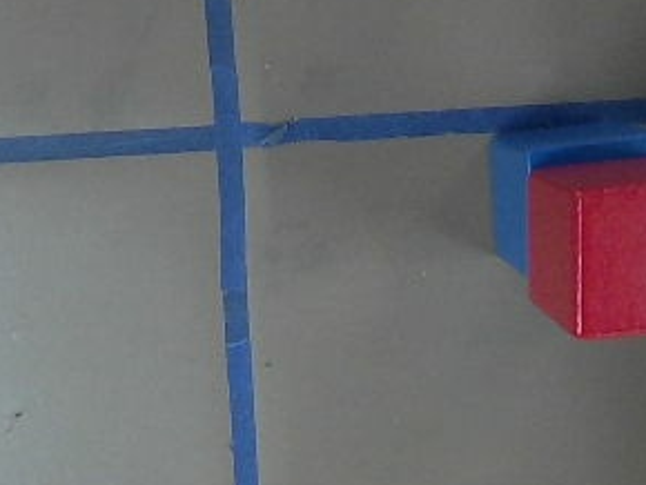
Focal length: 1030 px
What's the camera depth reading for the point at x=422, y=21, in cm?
Approximately 40.6cm.
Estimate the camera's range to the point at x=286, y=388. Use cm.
Somewhere near 42.8cm.
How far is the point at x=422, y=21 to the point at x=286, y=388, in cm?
15.6cm or so.
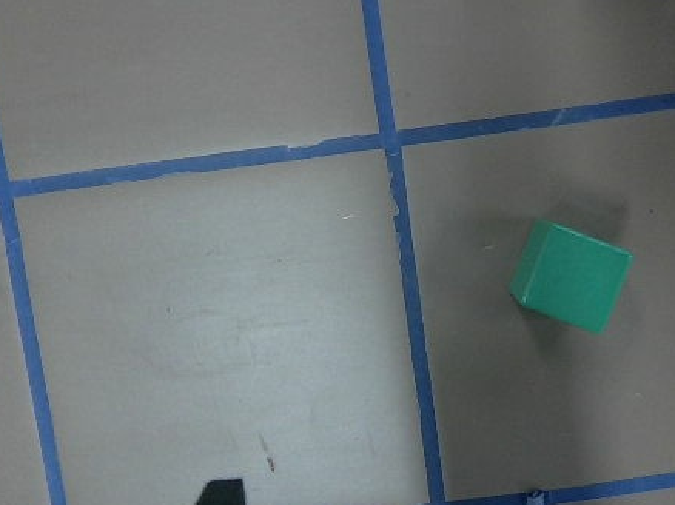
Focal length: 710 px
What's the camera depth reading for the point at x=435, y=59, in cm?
Approximately 42.3cm.
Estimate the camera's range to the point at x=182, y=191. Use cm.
Somewhere near 44.7cm.
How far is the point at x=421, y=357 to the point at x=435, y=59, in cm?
18.5cm or so.
